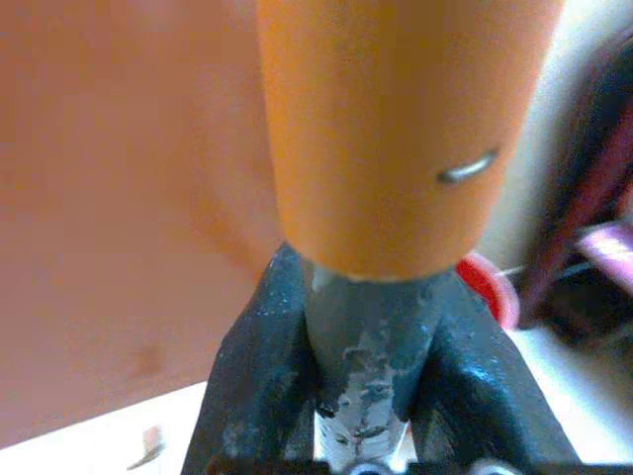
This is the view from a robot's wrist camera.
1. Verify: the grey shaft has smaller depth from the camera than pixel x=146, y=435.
yes
